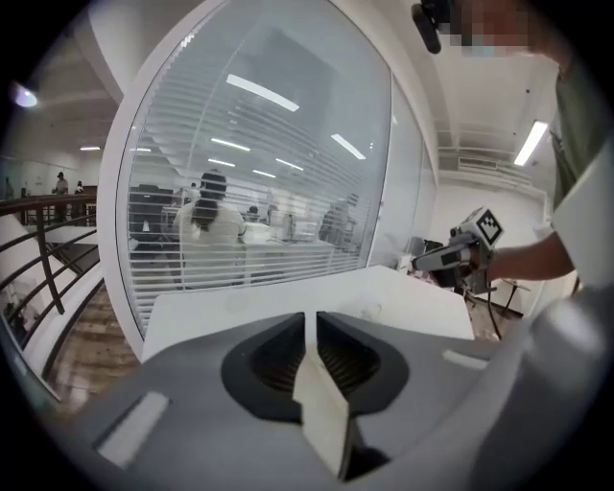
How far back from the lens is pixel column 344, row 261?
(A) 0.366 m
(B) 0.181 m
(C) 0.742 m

(C)

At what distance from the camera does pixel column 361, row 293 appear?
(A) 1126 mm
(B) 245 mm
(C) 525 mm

(C)

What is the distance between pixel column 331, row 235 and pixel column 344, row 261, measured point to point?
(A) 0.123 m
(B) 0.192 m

(B)

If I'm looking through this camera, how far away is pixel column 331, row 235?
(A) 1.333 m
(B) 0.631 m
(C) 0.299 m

(B)

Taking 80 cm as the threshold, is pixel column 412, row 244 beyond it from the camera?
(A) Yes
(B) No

(A)

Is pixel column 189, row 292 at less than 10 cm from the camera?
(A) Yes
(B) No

(B)

